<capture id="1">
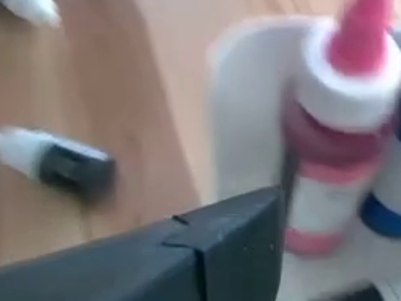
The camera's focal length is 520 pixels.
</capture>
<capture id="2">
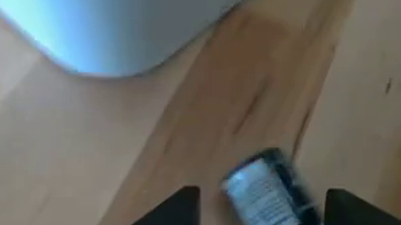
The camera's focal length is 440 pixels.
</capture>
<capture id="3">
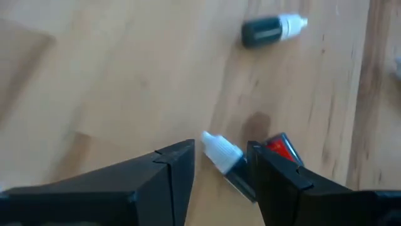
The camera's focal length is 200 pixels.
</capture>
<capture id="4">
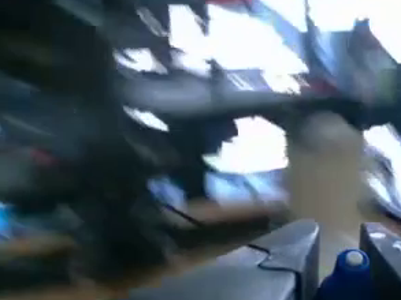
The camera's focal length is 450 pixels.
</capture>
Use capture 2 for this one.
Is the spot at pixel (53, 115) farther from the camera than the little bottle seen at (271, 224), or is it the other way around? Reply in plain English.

The spot at pixel (53, 115) is farther.

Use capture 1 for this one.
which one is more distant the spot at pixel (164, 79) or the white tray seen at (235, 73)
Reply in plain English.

The spot at pixel (164, 79).

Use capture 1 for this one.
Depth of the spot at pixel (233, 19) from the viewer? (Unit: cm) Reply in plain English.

Around 26.8 centimeters.

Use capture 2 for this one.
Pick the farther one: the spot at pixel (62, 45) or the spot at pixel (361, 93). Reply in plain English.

The spot at pixel (361, 93) is the farther one.

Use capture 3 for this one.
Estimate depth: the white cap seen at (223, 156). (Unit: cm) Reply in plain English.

That's 11.0 centimeters.

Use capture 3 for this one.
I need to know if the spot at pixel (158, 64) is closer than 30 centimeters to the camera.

Yes

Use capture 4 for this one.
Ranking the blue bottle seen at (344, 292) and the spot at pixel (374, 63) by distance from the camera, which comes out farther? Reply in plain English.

My answer is the spot at pixel (374, 63).

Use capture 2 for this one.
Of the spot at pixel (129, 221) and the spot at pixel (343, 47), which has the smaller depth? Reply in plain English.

That's the spot at pixel (129, 221).

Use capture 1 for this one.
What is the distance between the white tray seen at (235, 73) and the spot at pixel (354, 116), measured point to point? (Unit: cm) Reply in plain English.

roughly 3.9 centimeters

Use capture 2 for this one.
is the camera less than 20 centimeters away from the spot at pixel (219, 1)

Yes

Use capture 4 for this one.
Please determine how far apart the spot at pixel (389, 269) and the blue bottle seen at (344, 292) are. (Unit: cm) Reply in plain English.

Estimated: 1.6 centimeters.

